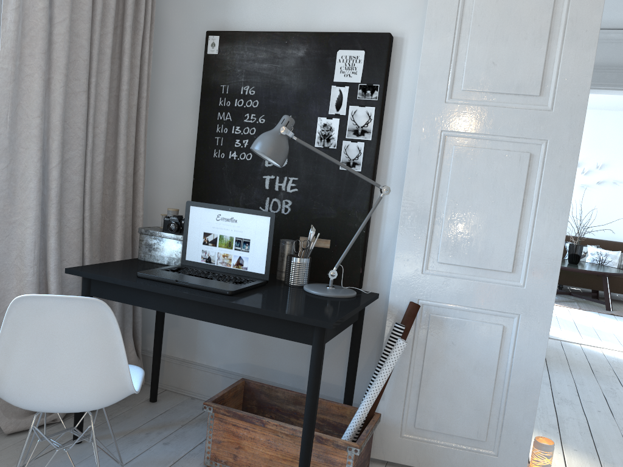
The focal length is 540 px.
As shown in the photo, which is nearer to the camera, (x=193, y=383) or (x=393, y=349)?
(x=393, y=349)

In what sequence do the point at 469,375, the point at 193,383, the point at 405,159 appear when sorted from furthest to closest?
the point at 193,383
the point at 405,159
the point at 469,375

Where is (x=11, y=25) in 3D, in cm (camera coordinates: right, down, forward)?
(-114, -83, 205)

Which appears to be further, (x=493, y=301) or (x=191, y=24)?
(x=191, y=24)

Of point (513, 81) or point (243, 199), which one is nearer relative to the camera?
point (513, 81)

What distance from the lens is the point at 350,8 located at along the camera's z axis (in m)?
2.50

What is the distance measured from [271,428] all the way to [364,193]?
1097 millimetres

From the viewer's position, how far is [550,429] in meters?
3.01

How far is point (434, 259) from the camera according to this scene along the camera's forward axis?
7.53 feet

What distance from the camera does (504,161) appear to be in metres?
2.20

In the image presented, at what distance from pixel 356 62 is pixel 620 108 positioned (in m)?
7.24

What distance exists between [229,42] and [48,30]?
82 cm

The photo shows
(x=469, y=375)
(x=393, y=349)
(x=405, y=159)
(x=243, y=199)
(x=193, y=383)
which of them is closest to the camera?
(x=393, y=349)

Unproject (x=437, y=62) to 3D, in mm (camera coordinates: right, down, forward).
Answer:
(516, -745, 2217)

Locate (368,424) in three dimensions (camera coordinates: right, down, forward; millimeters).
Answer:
(231, 725, 2163)

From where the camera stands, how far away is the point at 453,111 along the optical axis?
7.28 feet

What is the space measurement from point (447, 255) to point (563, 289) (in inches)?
276

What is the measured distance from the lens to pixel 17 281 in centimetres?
225

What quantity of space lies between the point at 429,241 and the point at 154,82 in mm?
1711

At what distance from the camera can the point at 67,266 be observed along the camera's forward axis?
244 centimetres

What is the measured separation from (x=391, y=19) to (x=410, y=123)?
477 millimetres

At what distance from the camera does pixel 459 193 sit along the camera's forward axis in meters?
2.24

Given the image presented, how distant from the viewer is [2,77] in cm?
206
